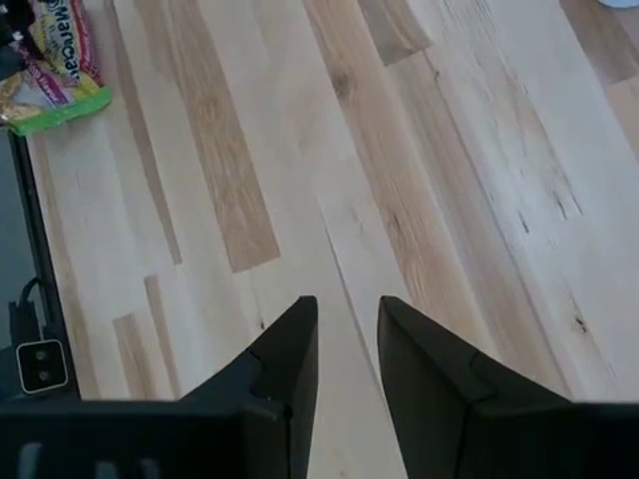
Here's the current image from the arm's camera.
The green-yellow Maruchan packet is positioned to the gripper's left.
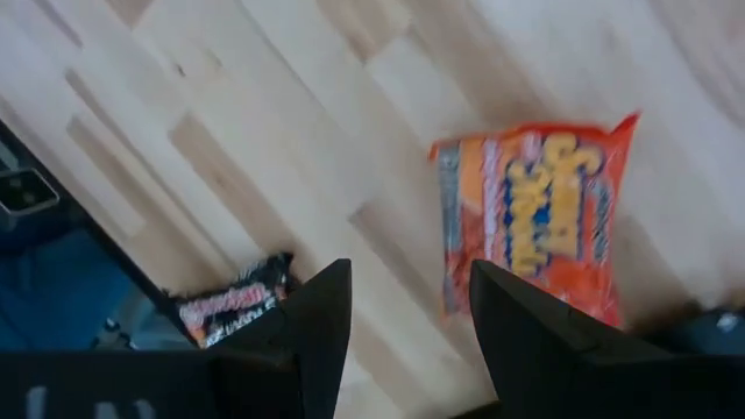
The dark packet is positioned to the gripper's left.
